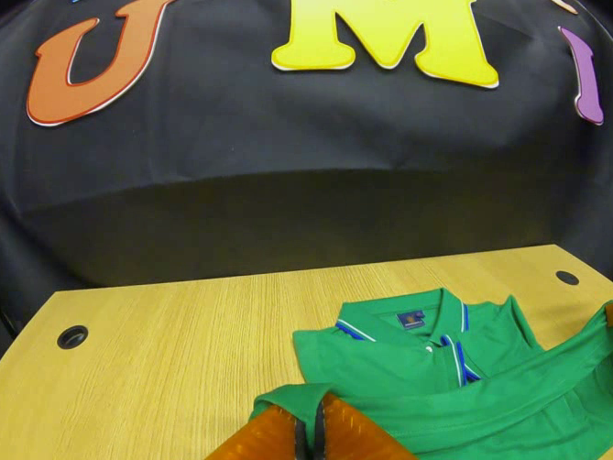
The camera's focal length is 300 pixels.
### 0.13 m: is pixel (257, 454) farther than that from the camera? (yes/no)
no

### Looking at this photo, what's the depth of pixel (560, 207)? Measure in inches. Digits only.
17.6

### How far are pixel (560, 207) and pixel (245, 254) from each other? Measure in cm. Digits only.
63.5

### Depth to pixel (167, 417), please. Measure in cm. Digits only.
21.4

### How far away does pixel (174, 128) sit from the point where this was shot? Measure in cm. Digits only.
34.5

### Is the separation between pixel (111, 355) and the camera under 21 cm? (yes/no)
no

